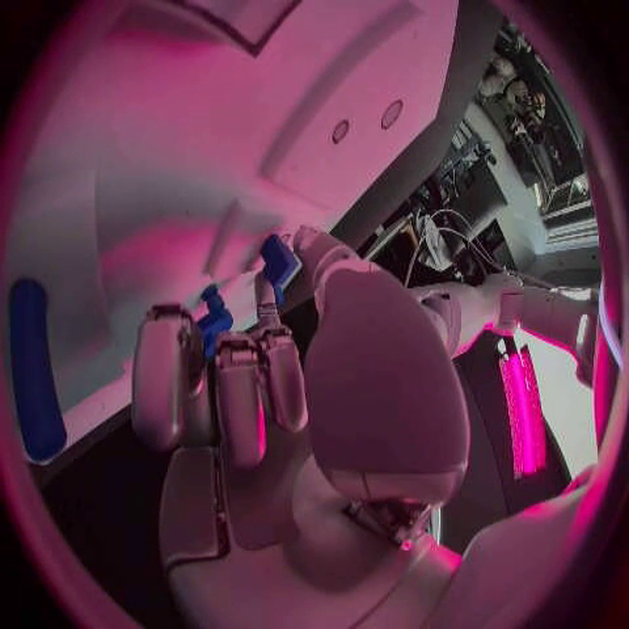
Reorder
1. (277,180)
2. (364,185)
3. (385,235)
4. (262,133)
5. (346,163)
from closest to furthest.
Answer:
(262,133), (277,180), (346,163), (364,185), (385,235)

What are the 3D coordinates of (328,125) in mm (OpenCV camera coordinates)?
(10, -79, 72)

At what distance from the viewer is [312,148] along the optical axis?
0.266 ft

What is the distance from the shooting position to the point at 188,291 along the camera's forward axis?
108 mm

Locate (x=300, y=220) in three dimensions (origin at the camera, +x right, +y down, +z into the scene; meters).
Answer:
(-0.007, -0.064, 0.144)

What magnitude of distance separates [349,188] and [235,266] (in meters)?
0.122

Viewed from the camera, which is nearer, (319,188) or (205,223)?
(205,223)

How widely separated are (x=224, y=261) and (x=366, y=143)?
125 mm

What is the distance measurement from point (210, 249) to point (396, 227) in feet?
4.992

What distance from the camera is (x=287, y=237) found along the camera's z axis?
14.6 centimetres

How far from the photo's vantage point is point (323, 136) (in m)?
0.078

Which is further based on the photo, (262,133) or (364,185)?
(364,185)

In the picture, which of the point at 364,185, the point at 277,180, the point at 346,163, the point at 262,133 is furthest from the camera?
the point at 364,185

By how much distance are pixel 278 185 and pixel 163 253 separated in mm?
71

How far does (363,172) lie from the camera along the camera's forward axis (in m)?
0.145

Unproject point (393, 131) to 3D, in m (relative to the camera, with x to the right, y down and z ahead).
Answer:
(0.074, -0.128, 0.113)

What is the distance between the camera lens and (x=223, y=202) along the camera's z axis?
0.257ft

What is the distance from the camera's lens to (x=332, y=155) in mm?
96

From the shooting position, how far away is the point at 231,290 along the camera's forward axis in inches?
6.30

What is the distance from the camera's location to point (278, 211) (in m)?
0.114

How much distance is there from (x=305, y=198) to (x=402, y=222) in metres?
1.455

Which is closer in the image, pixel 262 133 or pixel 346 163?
pixel 262 133
